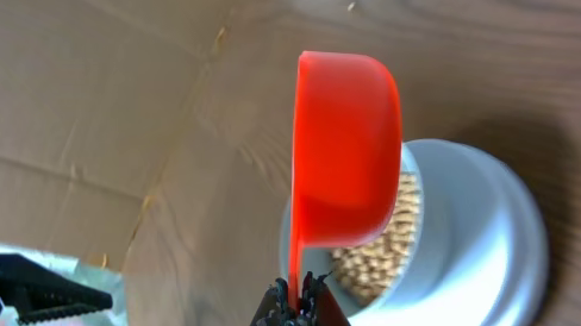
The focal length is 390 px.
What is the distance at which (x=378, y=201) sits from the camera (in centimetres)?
9.6

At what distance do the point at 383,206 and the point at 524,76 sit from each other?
220 millimetres

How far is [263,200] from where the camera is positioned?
0.490 m

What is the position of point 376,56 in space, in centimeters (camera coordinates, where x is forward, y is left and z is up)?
(40.0, -8.8, 10.9)

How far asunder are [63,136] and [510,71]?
870 millimetres

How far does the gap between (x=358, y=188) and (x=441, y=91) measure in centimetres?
25.1

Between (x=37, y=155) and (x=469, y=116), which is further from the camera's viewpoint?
(x=37, y=155)

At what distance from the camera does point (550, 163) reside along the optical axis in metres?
0.226

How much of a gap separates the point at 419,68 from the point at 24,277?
0.353 m

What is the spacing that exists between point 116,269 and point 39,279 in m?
0.788

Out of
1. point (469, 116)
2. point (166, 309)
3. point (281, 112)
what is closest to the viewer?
point (469, 116)

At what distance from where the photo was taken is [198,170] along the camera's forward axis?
2.398 ft

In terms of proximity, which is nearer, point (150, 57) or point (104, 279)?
point (150, 57)

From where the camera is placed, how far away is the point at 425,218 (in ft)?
0.619

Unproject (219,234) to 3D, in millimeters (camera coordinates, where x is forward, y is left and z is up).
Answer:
(563, 104, -106)

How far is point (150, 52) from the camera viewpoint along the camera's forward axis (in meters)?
0.872

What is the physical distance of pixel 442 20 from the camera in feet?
1.118

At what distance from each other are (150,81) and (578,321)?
2.890ft

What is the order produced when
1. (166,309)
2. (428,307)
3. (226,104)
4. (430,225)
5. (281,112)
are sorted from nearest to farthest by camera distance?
(430,225), (428,307), (281,112), (166,309), (226,104)

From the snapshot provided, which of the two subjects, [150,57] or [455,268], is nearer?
[455,268]

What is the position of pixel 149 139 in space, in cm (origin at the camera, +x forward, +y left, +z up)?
(92.3, 33.8, 5.5)

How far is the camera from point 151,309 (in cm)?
69.4

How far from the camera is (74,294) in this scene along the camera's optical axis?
281mm
